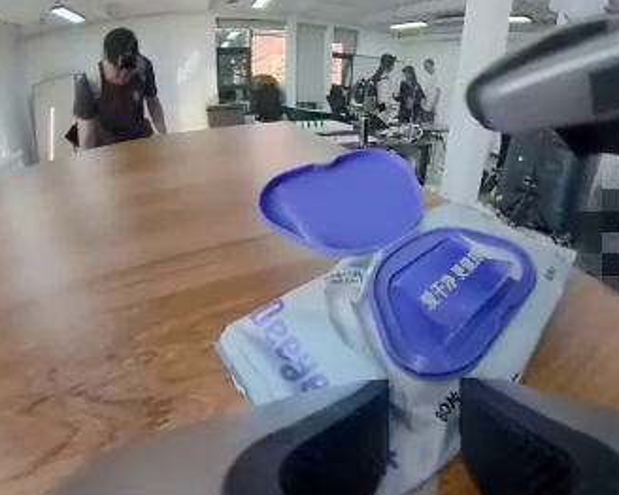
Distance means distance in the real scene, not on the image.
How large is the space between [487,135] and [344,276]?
2.186 m

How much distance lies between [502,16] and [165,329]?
232.4cm

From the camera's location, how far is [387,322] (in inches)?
4.36

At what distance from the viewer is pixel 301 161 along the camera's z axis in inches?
18.31

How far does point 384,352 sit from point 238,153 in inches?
19.67

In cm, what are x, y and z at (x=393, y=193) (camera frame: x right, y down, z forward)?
(5.5, -3.6, 18.3)

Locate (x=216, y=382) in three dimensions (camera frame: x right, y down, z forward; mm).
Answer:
(-45, 60, 130)

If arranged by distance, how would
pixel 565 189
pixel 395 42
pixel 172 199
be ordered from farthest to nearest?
pixel 395 42, pixel 565 189, pixel 172 199

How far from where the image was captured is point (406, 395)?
98mm

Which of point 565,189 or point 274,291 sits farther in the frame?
point 565,189

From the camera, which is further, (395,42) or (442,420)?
(395,42)

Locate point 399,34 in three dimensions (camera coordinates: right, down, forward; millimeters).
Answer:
(1323, -3872, 4244)

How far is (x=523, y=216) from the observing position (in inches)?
62.45

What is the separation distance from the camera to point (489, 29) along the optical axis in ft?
4.265

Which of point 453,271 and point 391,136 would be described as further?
point 391,136

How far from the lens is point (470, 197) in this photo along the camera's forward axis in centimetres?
198.0

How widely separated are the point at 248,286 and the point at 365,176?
106 millimetres

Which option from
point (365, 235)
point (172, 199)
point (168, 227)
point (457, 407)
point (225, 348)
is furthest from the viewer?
point (172, 199)

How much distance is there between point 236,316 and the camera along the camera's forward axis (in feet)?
0.547

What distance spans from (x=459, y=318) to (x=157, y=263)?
0.212m

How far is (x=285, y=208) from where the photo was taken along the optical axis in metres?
0.178

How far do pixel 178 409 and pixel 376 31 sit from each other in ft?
19.785

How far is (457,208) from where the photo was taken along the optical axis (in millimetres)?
186
